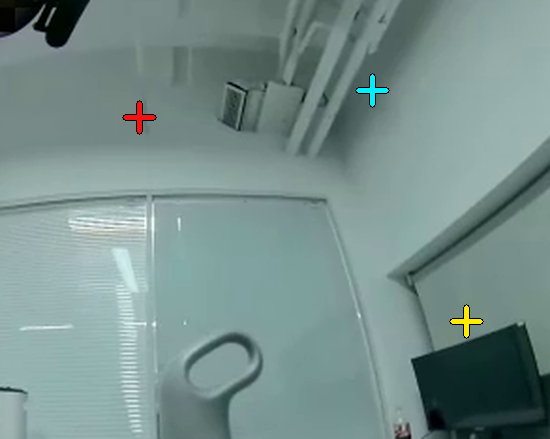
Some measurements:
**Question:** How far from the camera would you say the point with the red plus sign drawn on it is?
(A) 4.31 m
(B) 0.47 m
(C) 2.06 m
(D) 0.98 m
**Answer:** C

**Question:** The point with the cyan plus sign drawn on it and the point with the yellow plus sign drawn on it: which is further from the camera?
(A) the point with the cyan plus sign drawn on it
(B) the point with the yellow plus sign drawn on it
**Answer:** A

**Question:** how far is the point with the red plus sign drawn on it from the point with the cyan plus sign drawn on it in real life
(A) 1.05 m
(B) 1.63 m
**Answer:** B

